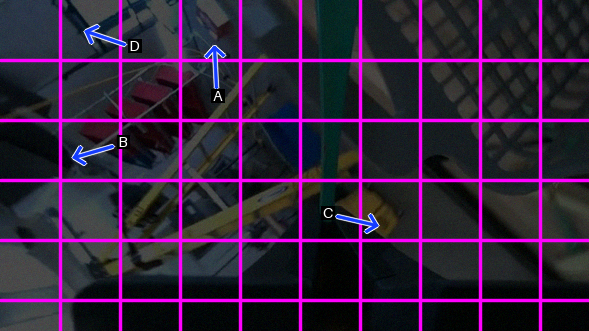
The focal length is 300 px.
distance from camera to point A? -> 3.01m
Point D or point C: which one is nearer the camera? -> Point C
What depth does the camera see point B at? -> 3.57m
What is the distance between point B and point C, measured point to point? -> 3.59m
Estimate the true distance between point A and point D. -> 1.35m
